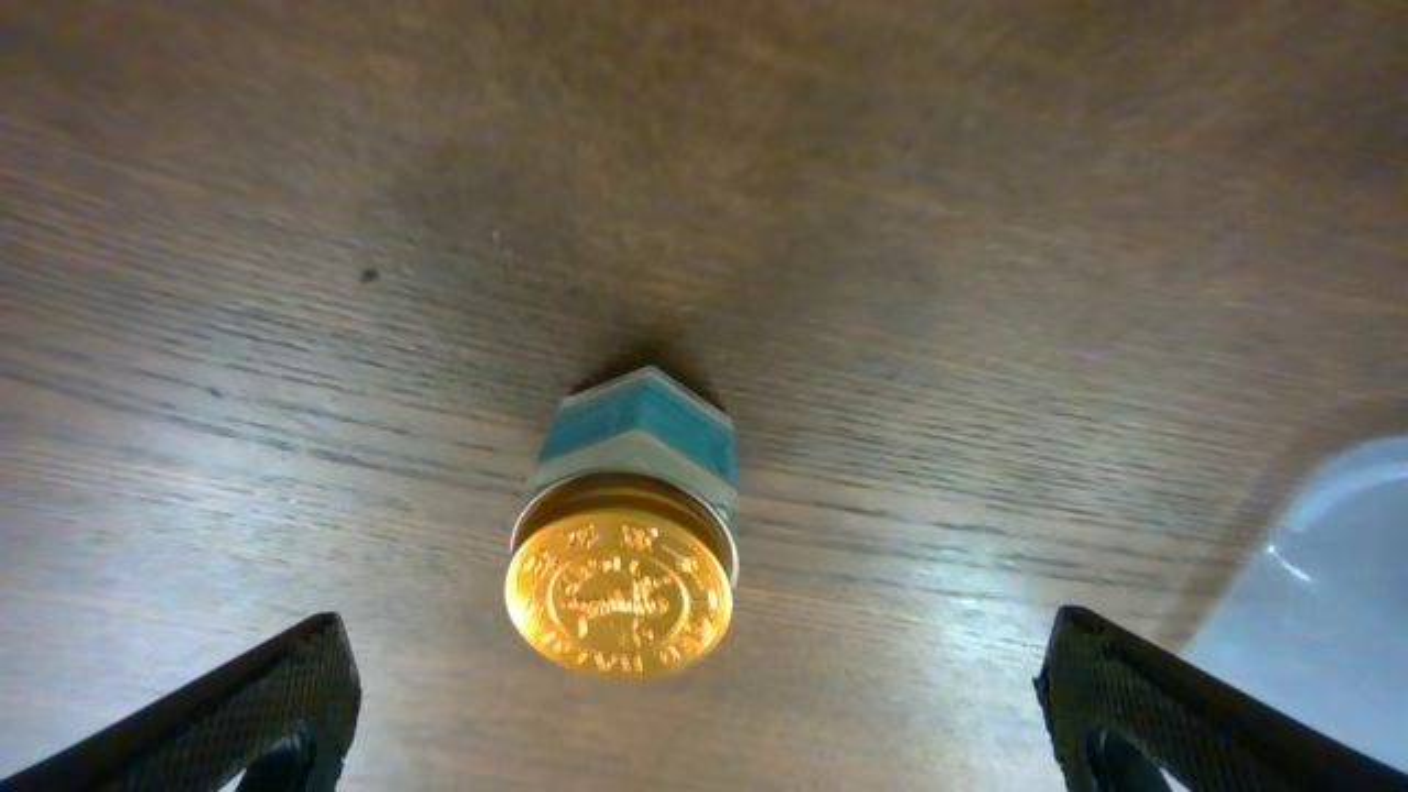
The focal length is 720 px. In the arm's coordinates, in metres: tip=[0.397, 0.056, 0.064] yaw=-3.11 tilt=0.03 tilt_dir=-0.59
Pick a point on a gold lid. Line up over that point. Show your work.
Gold lid: at (619, 595)
Where the gripper would land: (707, 535)
Gap right in the image ≈ -0.014 m
Gap up in the image ≈ -0.009 m
Image right, in the arm's axes = (cos(yaw), sin(yaw)) = (cos(-3.11), sin(-3.11)) = (-1.000, -0.032)
Image up, in the arm's axes = (-sin(yaw), cos(yaw)) = (0.032, -1.000)
Move = gap right · image right + gap up · image up = -0.014 · (-1.000, -0.032) + (-0.009) · (0.032, -1.000) = (0.014, 0.009) m
Goal = tip + move = (0.397, 0.056) + (0.014, 0.009) = (0.411, 0.065) m
Length of the move = √(0.014² + 0.009²) = 0.017 m
Lined up before moving (within 0.02 m)? 0.017 < 0.02, so yes
